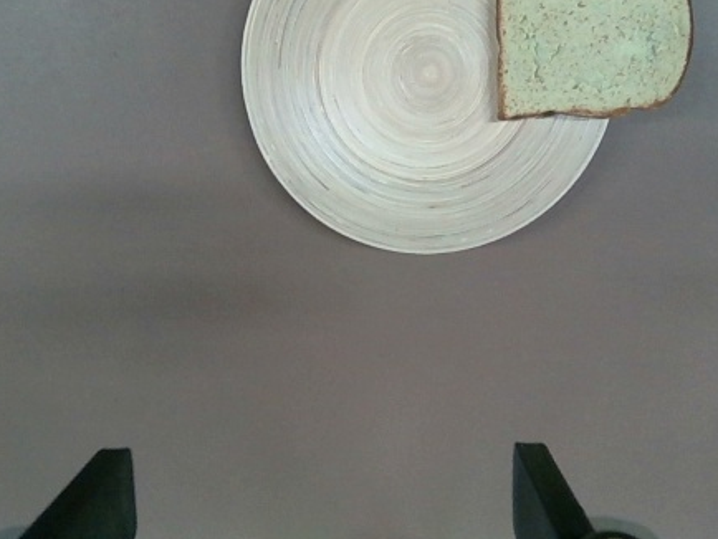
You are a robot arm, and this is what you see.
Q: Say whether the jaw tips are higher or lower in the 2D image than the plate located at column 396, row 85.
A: The jaw tips are lower in the 2D image.
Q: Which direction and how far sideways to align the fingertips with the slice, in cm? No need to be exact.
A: About 18 cm to the right, I think.
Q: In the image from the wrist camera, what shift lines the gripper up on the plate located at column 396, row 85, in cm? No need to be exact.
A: You'd go 3 cm to the right and 14 cm up.
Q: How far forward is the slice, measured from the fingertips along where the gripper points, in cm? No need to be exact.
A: About 34 cm.
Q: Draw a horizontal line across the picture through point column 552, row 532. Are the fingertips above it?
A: Yes.
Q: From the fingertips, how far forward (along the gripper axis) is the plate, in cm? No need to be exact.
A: About 40 cm, forward only.
